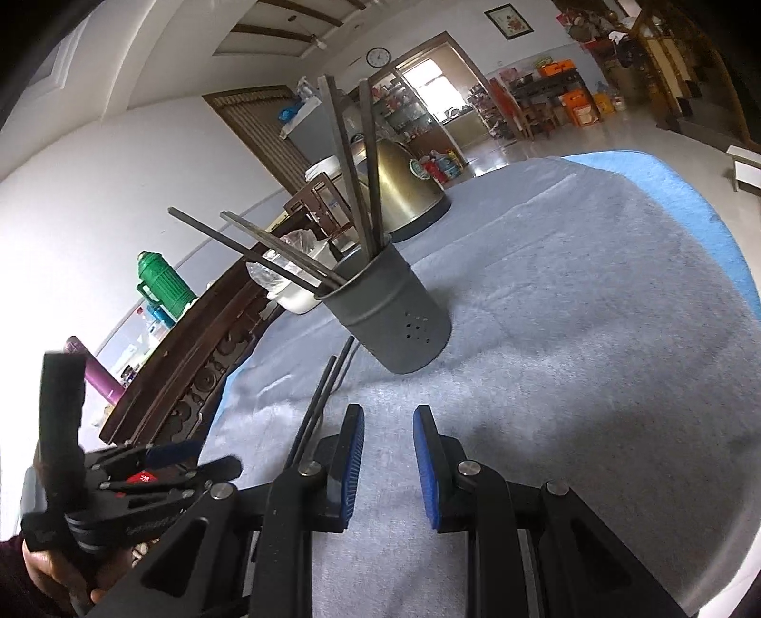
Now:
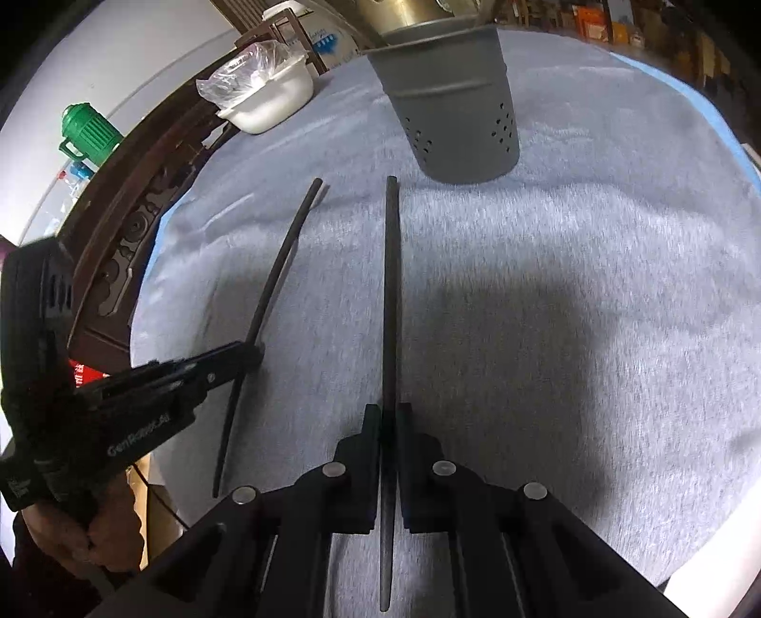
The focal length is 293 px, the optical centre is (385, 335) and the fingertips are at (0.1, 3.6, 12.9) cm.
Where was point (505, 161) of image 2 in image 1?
[429, 350]
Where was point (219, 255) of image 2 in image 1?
[265, 420]
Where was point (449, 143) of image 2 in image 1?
[383, 350]
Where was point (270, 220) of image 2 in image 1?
[297, 399]
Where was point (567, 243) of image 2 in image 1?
[460, 410]
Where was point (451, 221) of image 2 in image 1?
[390, 406]
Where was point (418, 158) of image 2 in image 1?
[376, 358]
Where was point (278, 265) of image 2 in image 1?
[300, 433]
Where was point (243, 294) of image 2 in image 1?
[278, 453]
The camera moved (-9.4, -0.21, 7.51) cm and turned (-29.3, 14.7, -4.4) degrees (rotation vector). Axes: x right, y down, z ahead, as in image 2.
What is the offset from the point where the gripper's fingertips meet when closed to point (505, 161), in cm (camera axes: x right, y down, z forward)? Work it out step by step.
In image 1: (429, 350)
Lens distortion: too large to triangulate
Depth by eye ≈ 14.6 cm
Right of the camera ≈ 7.4 cm
Down from the camera ≈ -10.7 cm
Offset = (right, down, depth) − fingertips = (7.4, -10.7, 14.6) − (0.1, 3.6, 12.9) = (7.3, -14.3, 1.7) cm
Is that point where the fingertips would close? no
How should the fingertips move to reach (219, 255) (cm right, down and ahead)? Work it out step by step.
In image 1: (265, 420)
Lens distortion: too large to triangulate
Depth by eye ≈ 24.8 cm
Right of the camera ≈ -16.4 cm
Down from the camera ≈ -7.9 cm
Offset = (right, down, depth) − fingertips = (-16.4, -7.9, 24.8) − (0.1, 3.6, 12.9) = (-16.5, -11.5, 11.9) cm
Is that point where the fingertips would close? no
